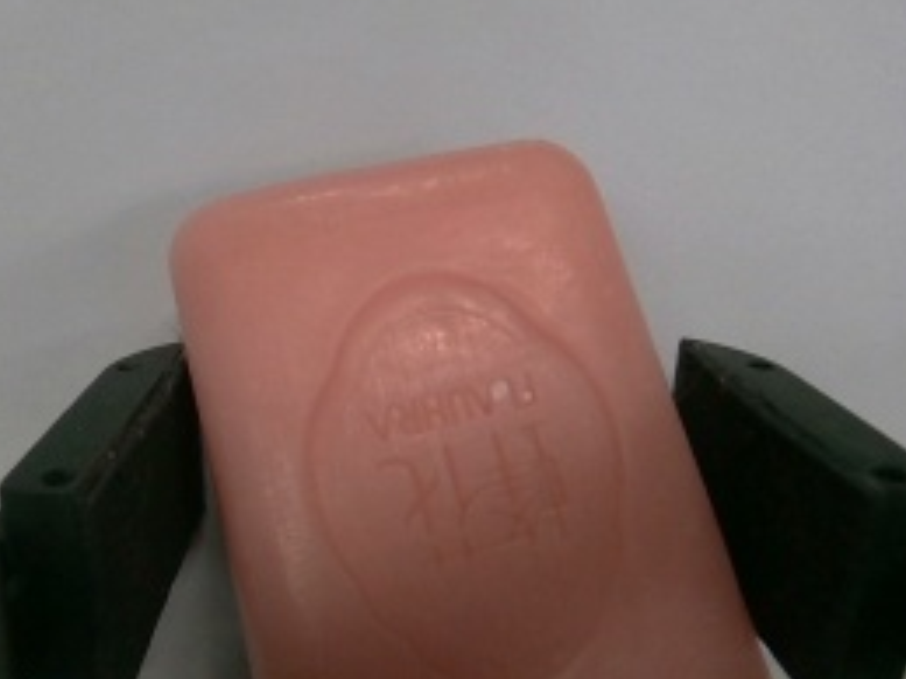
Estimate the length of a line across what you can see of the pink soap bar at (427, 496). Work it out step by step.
Real size ≈ 4.5 cm
Endpoints: (229, 537), (685, 443)
Size in pixels = √((685 - 229)² + (537 - 443)²) = 466 px
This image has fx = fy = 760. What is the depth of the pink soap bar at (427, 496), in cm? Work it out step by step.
Depth = focal length · real size / size in pixels = 760 · 4.5 / 466 = 7.3 cm
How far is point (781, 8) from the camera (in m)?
0.132
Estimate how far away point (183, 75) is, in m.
0.122
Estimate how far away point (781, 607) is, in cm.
7.4
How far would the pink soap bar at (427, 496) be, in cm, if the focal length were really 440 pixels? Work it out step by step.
Depth = focal length · real size / size in pixels = 440 · 4.5 / 466 = 4.2 cm
